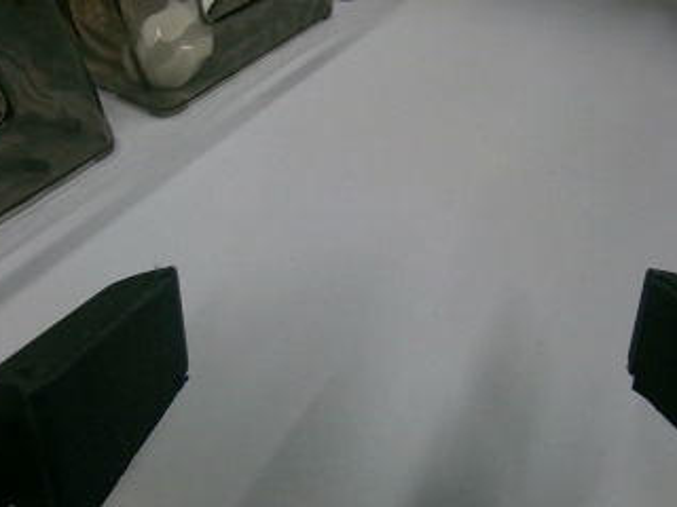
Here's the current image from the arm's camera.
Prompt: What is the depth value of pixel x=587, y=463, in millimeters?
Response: It's roughly 121 millimeters from the lens.

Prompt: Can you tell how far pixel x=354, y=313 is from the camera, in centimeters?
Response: I'd estimate 15.1 centimeters.

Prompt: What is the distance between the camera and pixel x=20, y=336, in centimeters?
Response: About 14.4 centimeters.

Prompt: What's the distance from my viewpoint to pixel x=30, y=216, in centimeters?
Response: I'd estimate 17.7 centimeters.

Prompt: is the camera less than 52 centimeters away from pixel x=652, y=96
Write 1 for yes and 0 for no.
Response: 1

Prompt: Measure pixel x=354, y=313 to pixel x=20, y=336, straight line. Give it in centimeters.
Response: 10.3 centimeters

